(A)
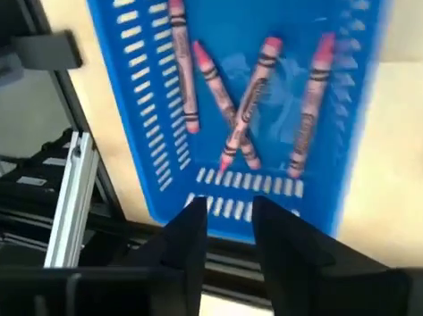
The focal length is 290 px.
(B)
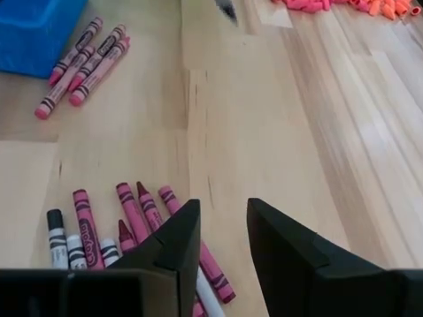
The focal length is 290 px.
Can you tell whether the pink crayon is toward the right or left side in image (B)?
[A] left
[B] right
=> [A]
